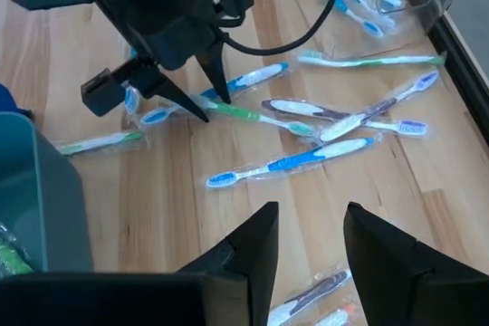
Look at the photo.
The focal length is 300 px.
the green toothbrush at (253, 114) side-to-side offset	left by 4.7 centimetres
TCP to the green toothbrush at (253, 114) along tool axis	24.1 centimetres
